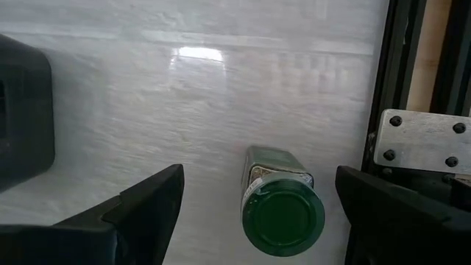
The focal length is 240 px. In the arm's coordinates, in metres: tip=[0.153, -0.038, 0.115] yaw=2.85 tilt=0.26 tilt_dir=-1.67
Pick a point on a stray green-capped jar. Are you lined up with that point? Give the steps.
Stray green-capped jar: at (282, 208)
Where the gripper would land: (255, 139)
Gap right in the image ≈ 0.012 m
Gap up in the image ≈ -0.023 m
Image right, in the arm's axes = (cos(yaw), sin(yaw)) = (cos(2.85), sin(2.85)) = (-0.958, 0.287)
Image up, in the arm's axes = (-sin(yaw), cos(yaw)) = (-0.287, -0.958)
Move = gap right × image right + gap up × image up = 0.012 × (-0.958, 0.287) + (-0.023) × (-0.287, -0.958) = (-0.005, 0.025) m
Target = tip + move = (0.153, -0.038) + (-0.005, 0.025) = (0.148, -0.013) m
Distance to move = √((-0.005)² + 0.025²) = 0.025 m
Lined up (within 0.02 m)? 0.025 ≥ 0.02, so no
